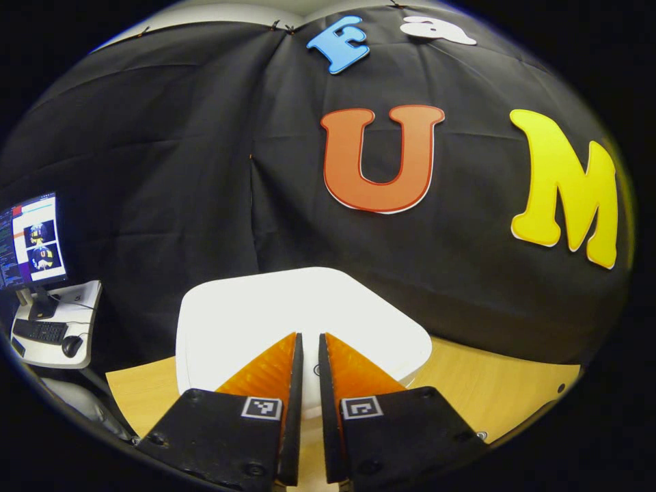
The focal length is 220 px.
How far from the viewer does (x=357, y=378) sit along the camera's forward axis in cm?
8.5

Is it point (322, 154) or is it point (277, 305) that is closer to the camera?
point (277, 305)

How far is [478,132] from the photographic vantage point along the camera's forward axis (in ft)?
0.948

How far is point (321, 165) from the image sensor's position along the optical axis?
0.525 metres

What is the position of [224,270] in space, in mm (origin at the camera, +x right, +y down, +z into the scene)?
(-375, 99, 726)

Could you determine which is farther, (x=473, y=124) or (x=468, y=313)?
(x=468, y=313)

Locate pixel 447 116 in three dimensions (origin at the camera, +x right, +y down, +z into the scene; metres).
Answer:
(0.247, -0.298, 0.319)

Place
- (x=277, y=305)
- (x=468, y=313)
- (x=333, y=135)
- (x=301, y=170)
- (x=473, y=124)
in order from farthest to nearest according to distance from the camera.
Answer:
(x=301, y=170) > (x=333, y=135) > (x=468, y=313) > (x=473, y=124) > (x=277, y=305)

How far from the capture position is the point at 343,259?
538 mm

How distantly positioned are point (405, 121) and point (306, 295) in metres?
0.439

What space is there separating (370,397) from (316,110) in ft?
2.213

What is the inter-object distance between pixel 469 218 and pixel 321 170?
36.8 cm

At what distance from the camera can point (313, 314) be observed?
18.8cm

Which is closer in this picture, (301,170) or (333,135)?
(333,135)

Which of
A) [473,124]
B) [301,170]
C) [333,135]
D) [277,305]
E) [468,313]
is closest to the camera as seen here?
[277,305]

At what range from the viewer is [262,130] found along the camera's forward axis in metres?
0.601

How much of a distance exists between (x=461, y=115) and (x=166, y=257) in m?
0.953

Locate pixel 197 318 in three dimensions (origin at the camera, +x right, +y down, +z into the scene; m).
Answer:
(-0.119, 0.075, 0.164)

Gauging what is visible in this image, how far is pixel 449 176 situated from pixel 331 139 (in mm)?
308

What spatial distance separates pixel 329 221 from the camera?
536 mm

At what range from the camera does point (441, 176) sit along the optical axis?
365 millimetres

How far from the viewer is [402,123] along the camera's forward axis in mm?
383

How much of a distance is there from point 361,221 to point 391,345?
370 millimetres
